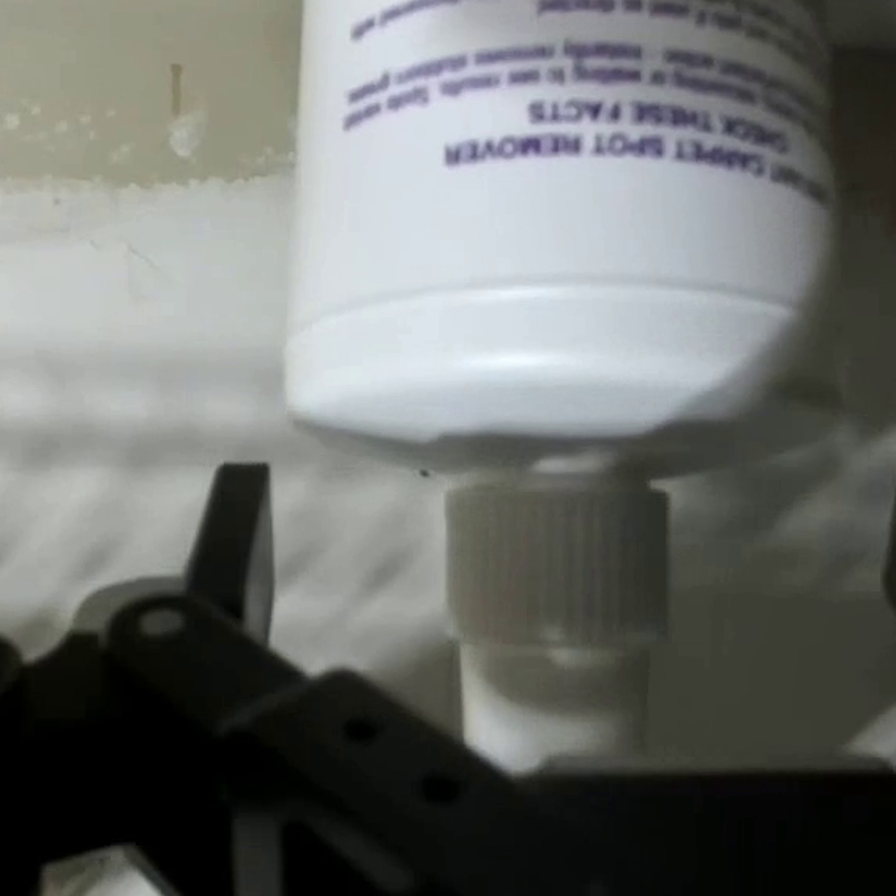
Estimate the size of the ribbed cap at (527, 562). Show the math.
Real size ≈ 3.0 cm
Opposite edges: (447, 562), (668, 562)
Size in the image = 668 − 447 = 221 px
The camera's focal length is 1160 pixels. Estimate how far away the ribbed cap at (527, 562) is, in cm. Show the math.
Distance = focal length × real size / size in the image = 1160 × 3.0 / 221 = 15.7 cm
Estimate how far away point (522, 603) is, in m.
0.156
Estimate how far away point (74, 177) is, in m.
0.404
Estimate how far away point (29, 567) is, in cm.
37.5
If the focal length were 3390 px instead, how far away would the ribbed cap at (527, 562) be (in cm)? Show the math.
Distance = focal length × real size / size in the image = 3390 × 3.0 / 221 = 46.0 cm
